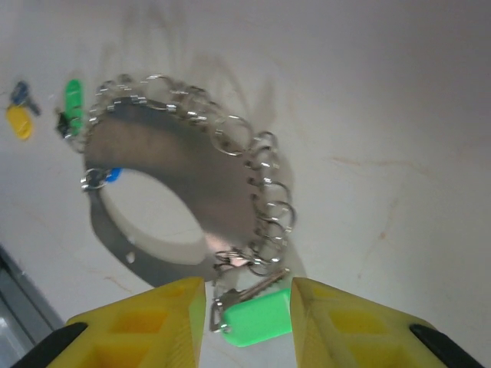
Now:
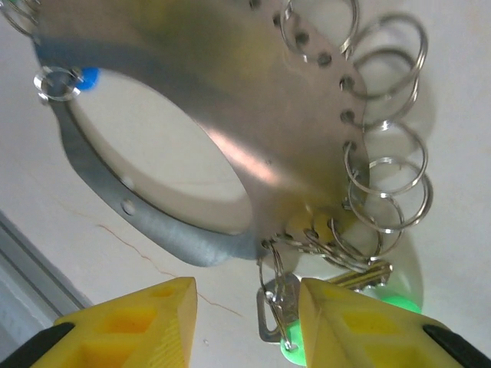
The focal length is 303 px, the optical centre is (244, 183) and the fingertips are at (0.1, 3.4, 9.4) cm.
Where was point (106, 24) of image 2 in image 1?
[129, 143]
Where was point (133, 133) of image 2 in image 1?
[137, 206]
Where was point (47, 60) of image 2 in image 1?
[90, 166]
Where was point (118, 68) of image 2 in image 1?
[133, 167]
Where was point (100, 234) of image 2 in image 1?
[106, 284]
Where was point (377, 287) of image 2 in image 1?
[278, 282]
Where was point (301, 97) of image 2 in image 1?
[228, 174]
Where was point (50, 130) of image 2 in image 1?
[82, 212]
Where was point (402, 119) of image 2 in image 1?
[277, 180]
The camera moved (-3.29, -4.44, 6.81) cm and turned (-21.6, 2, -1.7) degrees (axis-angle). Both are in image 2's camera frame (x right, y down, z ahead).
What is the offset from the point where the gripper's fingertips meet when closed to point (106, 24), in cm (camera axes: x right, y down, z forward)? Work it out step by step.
Match in image 1: (129, 143)
Lens distortion: small, but the shift is too small to rely on once the turn is undone
Depth ≈ 12.7 cm
Right of the camera ≈ -5.9 cm
Down from the camera ≈ -6.8 cm
From the fingertips = (right, down, depth) - fingertips = (-5.9, -6.8, 12.7) - (0.1, 3.4, 9.4) = (-6.0, -10.2, 3.3) cm
Between the fingers? no
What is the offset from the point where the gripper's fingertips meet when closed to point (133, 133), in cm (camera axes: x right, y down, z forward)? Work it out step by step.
Match in image 1: (137, 206)
Lens distortion: small
Corrected for the turn = (137, 206) rotated by (21.6, -2, 1.7) degrees = (121, 85)
Parallax in y = 85 - 133 = -48 px
Pixels from centre = 85 - 183 = -98 px
Depth = (focal length · move down - pixels from centre · move ahead) / parallax = (303 · (-4.44) - (-98) · 6.81) / (-48) = (-1345.32 - (-667.38)) / (-48) = -677.94 / (-48) = 14.1 cm
Right of the camera = (x - centre x) · depth / focal length = (133 - 244) · 14.1 / 303 = -5.2 cm
Down from the camera = (y - centre y) · depth / focal length = (133 - 183) · 14.1 / 303 = -2.3 cm
From the fingertips = (right, down, depth) - fingertips = (-5.2, -2.3, 14.1) - (0.1, 3.4, 9.4) = (-5.3, -5.7, 4.7) cm
Between the fingers? no
